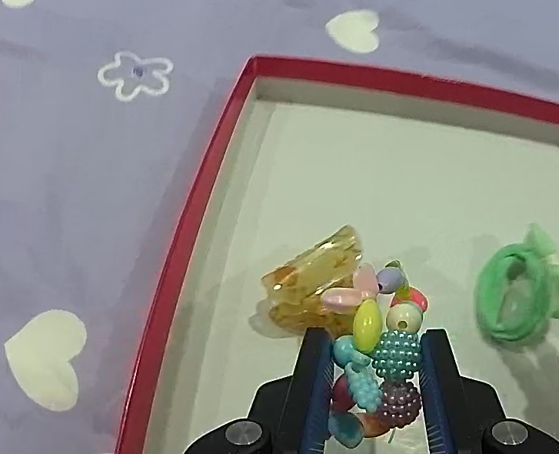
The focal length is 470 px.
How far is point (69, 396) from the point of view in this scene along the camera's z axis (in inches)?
6.15

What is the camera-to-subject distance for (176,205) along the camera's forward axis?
0.205 m

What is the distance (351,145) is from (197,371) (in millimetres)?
134

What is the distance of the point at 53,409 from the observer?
6.01 inches

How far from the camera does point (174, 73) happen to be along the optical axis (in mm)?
248

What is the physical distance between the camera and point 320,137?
0.786 feet

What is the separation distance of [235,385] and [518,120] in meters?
0.202

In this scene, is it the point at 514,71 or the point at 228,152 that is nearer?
the point at 228,152

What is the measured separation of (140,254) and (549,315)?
175 millimetres

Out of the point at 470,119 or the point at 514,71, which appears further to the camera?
the point at 514,71

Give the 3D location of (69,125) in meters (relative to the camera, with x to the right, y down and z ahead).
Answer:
(-0.109, -0.050, 0.222)

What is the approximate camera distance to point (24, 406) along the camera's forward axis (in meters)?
0.152

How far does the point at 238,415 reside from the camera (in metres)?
0.160

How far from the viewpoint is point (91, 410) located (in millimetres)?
155

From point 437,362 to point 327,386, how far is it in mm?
27

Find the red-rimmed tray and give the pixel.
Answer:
(181, 255)

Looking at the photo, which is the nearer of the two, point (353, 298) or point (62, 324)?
point (353, 298)

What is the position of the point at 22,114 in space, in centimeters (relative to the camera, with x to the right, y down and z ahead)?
(-14.1, -5.8, 22.4)
